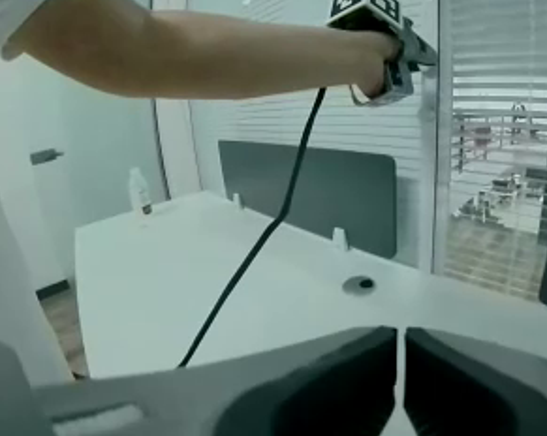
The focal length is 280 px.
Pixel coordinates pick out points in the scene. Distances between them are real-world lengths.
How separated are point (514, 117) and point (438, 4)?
254 mm

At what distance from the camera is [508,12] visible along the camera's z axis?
0.269 metres

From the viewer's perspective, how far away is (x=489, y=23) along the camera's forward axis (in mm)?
301

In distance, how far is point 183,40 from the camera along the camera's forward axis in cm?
24.3

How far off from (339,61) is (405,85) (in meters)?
0.108

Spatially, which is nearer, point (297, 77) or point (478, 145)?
point (297, 77)

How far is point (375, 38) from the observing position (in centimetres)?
29.0

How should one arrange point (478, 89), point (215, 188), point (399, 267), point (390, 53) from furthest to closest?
point (215, 188), point (399, 267), point (478, 89), point (390, 53)

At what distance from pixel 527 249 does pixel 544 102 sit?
10.18 inches

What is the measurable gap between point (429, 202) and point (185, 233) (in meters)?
0.777

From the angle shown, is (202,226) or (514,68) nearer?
(514,68)

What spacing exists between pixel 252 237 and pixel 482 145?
66.8cm

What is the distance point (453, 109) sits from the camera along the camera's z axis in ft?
1.314

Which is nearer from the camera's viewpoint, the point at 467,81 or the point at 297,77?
the point at 297,77

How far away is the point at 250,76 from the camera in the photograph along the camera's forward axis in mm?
272

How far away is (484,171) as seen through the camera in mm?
385

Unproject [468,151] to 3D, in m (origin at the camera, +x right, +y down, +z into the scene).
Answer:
(0.329, -0.115, 0.399)

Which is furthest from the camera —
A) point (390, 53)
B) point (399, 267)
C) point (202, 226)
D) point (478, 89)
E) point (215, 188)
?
point (215, 188)

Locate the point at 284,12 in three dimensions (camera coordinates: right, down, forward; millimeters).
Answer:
(-12, -560, 698)

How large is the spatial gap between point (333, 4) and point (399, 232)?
0.462m

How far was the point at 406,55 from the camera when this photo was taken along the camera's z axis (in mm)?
312

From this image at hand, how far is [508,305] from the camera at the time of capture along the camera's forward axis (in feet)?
1.238

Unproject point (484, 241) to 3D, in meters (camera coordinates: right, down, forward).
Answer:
(0.372, 0.054, 0.418)
